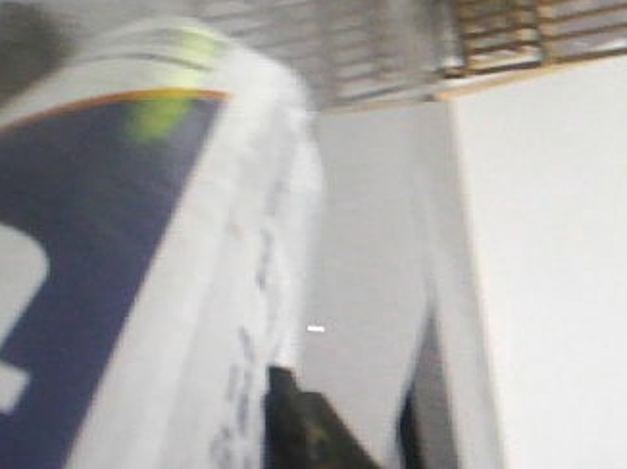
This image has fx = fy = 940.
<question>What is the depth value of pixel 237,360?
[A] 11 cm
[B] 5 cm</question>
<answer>[A] 11 cm</answer>
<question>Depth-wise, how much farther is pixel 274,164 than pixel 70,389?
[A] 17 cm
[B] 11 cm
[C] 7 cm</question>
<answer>[C] 7 cm</answer>
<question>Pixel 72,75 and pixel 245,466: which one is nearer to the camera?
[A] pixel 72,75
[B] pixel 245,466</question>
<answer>[B] pixel 245,466</answer>
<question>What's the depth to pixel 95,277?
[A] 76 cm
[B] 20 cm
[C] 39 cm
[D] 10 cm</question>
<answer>[D] 10 cm</answer>
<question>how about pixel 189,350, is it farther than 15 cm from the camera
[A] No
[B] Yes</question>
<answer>[A] No</answer>
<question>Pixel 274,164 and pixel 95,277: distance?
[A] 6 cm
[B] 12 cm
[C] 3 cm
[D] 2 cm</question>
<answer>[A] 6 cm</answer>
